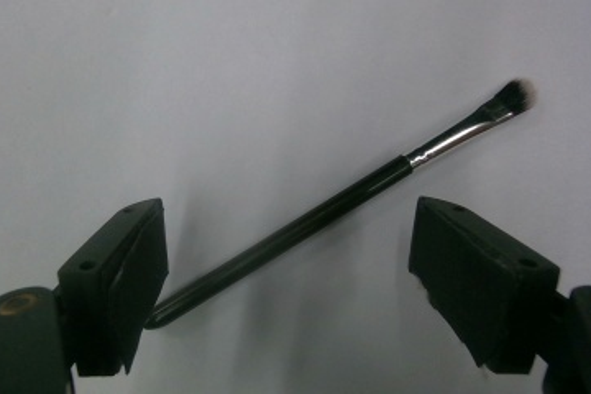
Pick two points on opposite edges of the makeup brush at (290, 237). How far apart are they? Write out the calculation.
Actual span ≈ 15.8 cm
Edge pixels: (149, 327), (531, 87)
Span in pixels = √((531 − 149)² + (327 − 87)²) = 451 px
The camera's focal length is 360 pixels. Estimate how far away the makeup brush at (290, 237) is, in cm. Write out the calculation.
Depth = focal length × actual span / span in pixels = 360 × 15.8 / 451 = 12.6 cm
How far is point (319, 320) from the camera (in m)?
0.122
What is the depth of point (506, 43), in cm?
12.9
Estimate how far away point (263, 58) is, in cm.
12.7
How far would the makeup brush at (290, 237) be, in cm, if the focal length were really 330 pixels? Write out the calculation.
Depth = focal length × actual span / span in pixels = 330 × 15.8 / 451 = 11.6 cm
